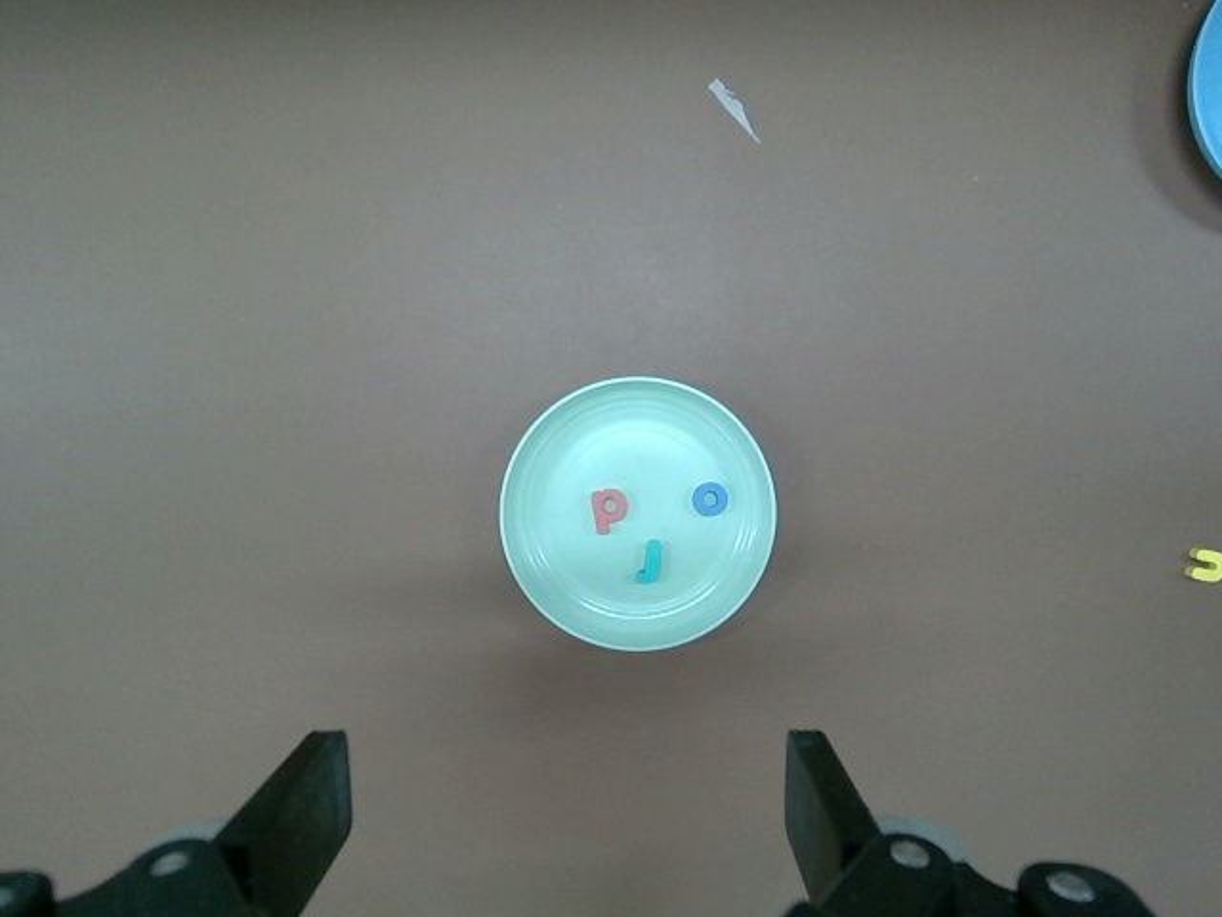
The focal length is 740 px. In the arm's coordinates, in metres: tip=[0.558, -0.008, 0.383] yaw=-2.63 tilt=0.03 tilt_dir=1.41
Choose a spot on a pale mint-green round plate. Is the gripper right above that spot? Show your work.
Pale mint-green round plate: pixel (638, 459)
Spot straight below the gripper: (613, 493)
Gap right in the image ≈ 0.020 m
Gap up in the image ≈ 0.025 m
Image right, in the arm's axes = (cos(yaw), sin(yaw)) = (cos(-2.63), sin(-2.63)) = (-0.872, -0.490)
Image up, in the arm's axes = (-sin(yaw), cos(yaw)) = (0.490, -0.872)
Move = gap right · image right + gap up · image up = 0.020 · (-0.872, -0.490) + 0.025 · (0.490, -0.872) = (-0.005, -0.032) m
Target = tip + move = (0.558, -0.008) + (-0.005, -0.032) = (0.553, -0.040) m
Distance to move = √((-0.005)² + (-0.032)²) = 0.032 m
Lined up (within 0.02 m)? 0.032 ≥ 0.02, so no
